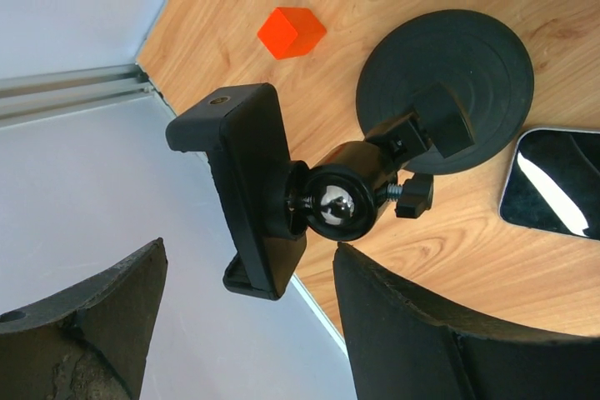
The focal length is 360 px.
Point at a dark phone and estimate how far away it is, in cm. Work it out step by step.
Position in the image: (549, 203)
Opposite edges: (548, 231), (559, 128)
Span in pixels = sqrt((559 - 548)^2 + (231 - 128)^2) = 104 px
Actual span ≈ 7.0 cm
Distance from the camera = focal length * actual span / span in pixels = 360 * 7.0 / 104 = 24.2 cm
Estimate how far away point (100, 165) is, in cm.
37.8
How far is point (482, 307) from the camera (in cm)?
30.0
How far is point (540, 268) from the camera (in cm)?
26.5
